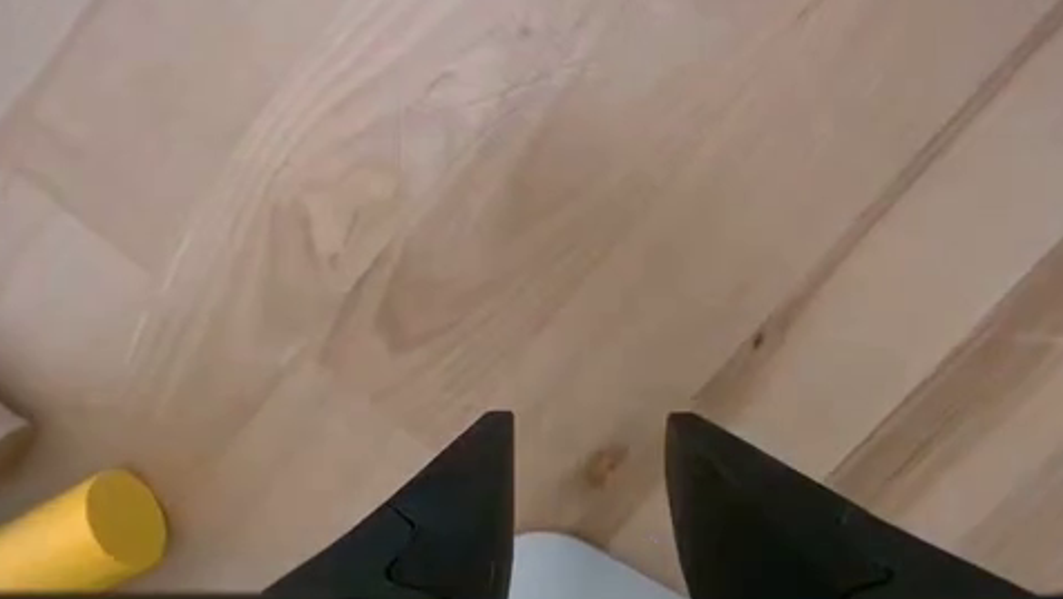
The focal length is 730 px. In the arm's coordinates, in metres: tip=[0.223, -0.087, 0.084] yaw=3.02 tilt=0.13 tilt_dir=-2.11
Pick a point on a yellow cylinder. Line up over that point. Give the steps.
Yellow cylinder: at (88, 542)
Where the gripper would land: (537, 318)
Error right in the picture ≈ -0.119 m
Error up in the picture ≈ -0.054 m
Picture right, in the arm's axes = (cos(yaw), sin(yaw)) = (cos(3.02), sin(3.02)) = (-0.993, 0.121)
Picture up, in the arm's axes = (-sin(yaw), cos(yaw)) = (-0.121, -0.993)
Move = error right * picture right + error up * picture up = -0.119 * (-0.993, 0.121) + (-0.054) * (-0.121, -0.993) = (0.125, 0.039) m
Goal = tip + move = (0.223, -0.087) + (0.125, 0.039) = (0.348, -0.048) m
Length of the move = sqrt(0.125^2 + 0.039^2) = 0.131 m
Lined up already (within 0.02 m)? 0.131 >= 0.02, so no
